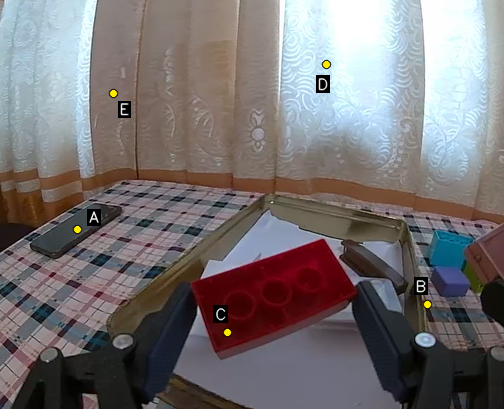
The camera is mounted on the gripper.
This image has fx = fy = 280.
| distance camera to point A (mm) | 348 |
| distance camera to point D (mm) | 443 |
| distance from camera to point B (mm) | 234 |
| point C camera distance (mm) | 95 |
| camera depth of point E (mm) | 504 |
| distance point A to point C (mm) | 356 |
